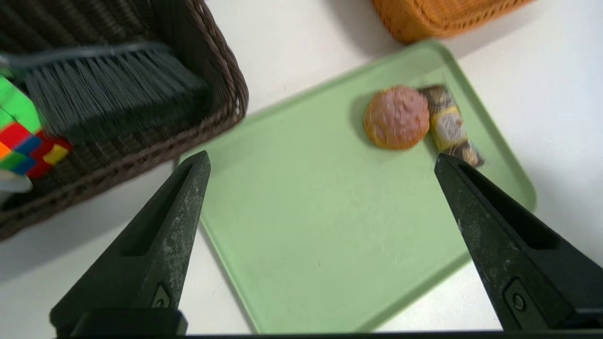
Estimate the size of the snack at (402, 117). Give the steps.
True span ~ 7.0 cm
Edge pixels: (364, 117), (428, 117)
Span in the image = 428 - 364 = 64 px
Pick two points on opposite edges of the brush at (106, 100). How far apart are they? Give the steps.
True span ~ 8.0 cm
Edge pixels: (102, 46), (109, 138)
Span in the image = sqrt((109 - 102)**2 + (138 - 46)**2) = 92 px
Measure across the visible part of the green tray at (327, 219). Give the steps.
True span ~ 26.9 cm
Edge pixels: (309, 91), (414, 299)
Span in the image = sqrt((414 - 309)**2 + (299 - 91)**2) = 233 px
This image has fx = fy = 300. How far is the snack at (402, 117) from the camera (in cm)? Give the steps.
Distance from the camera = focal length * true span / span in the image = 300 * 7.0 / 64 = 32.8 cm
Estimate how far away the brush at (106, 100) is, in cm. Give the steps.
Distance from the camera = focal length * true span / span in the image = 300 * 8.0 / 92 = 26.1 cm
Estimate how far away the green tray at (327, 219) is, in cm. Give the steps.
Distance from the camera = focal length * true span / span in the image = 300 * 26.9 / 233 = 34.6 cm
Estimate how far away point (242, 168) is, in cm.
33.9
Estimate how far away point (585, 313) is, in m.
0.06
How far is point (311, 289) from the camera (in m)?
0.33
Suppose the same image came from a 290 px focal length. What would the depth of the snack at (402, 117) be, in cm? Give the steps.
Distance from the camera = focal length * true span / span in the image = 290 * 7.0 / 64 = 31.7 cm
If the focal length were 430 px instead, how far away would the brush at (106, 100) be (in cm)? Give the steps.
Distance from the camera = focal length * true span / span in the image = 430 * 8.0 / 92 = 37.4 cm
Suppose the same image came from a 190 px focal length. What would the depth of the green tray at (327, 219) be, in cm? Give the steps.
Distance from the camera = focal length * true span / span in the image = 190 * 26.9 / 233 = 21.9 cm
